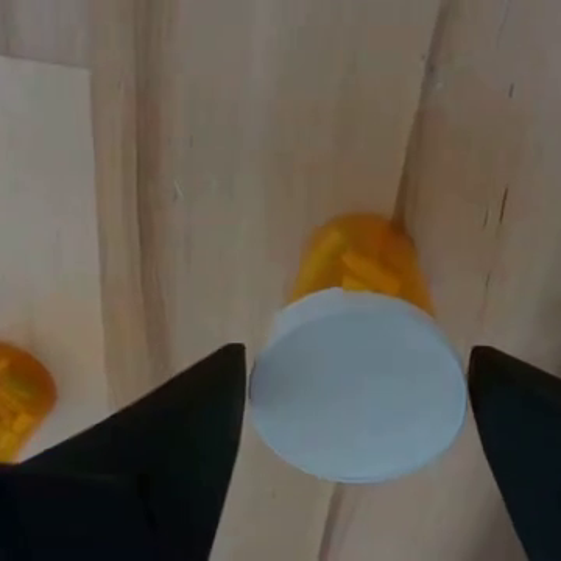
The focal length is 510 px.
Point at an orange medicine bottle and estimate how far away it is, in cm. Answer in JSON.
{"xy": [357, 265], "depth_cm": 13.7}
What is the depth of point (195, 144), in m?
0.15
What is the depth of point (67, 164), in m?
0.15
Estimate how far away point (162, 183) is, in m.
0.16
